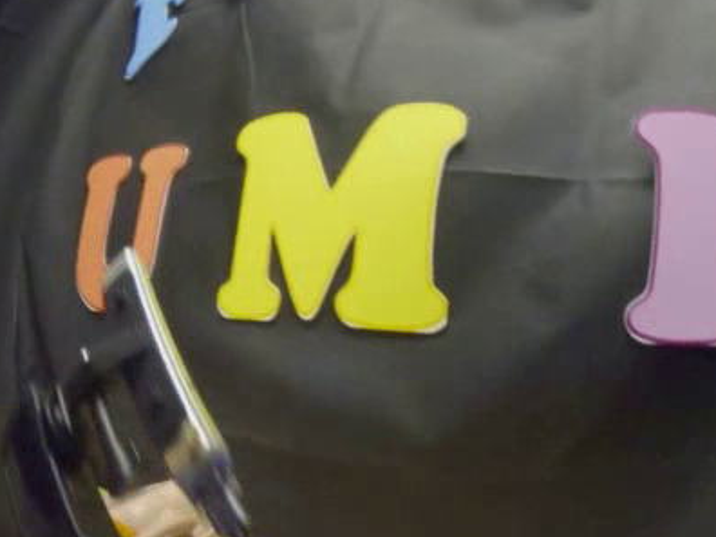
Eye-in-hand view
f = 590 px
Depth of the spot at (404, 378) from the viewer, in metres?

0.666 metres

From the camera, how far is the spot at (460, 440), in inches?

24.9 inches

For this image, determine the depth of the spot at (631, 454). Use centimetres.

57.8 centimetres

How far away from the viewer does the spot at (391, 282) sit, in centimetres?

68.8 centimetres

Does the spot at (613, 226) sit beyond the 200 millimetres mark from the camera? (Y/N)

Y

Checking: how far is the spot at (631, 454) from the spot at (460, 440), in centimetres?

20.8 centimetres

